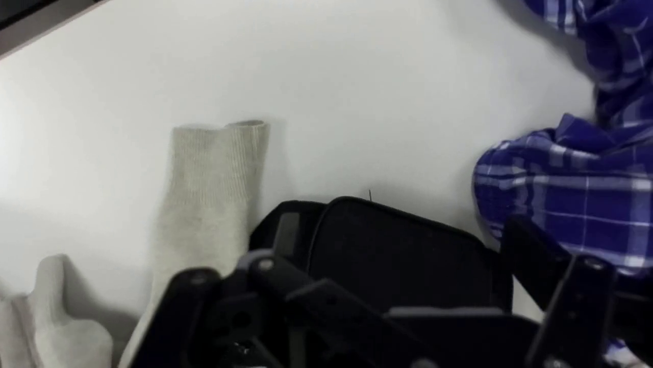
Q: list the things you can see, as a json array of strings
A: ["white surface", "pale knitted glove or sock", "another pale knitted item with finger-like shapes", "black rounded object", "blue plaid fabric", "black gripper parts"]
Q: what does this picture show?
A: a robot gripper's view of a white surface with pale knitted items that look like gloves or socks, a black rounded object and some blue plaid fabric.
Q: When you look at this photo, can you tell me which of the two, point (222,243) or point (623,160), is positioned farther away from the camera that took it?
A: point (222,243)
Q: The point at pixel (398,250) — depth? Round it.
A: 28 centimeters
Q: Report the depth value at the point at pixel (204,214). Round it.
A: 30 centimeters
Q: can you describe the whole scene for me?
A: the camera looks down at a white surface, with black gripper parts along the bottom of the view. pale knitted items lie on the left, and crumpled blue and white plaid fabric is on the right. a black object with a rounded edge sits between them, partly hidden by the gripper.
